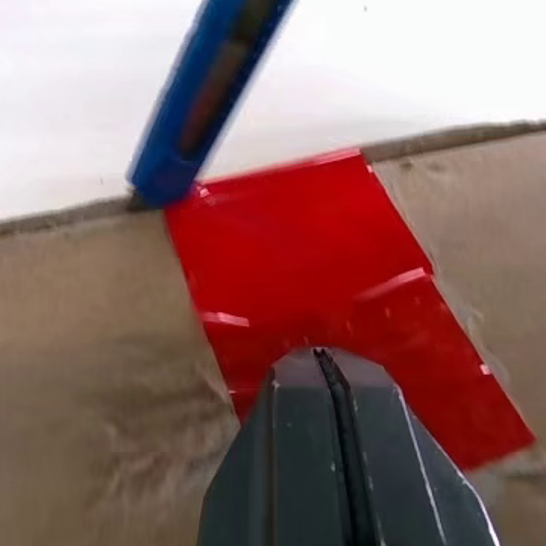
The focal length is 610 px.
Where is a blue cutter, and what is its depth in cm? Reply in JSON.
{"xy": [249, 0], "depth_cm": 9.7}
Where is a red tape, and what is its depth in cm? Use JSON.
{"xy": [299, 254], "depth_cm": 12.0}
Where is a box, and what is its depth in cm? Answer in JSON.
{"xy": [73, 422], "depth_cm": 9.3}
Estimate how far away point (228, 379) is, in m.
0.10
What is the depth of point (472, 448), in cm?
10.1
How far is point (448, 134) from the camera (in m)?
0.14
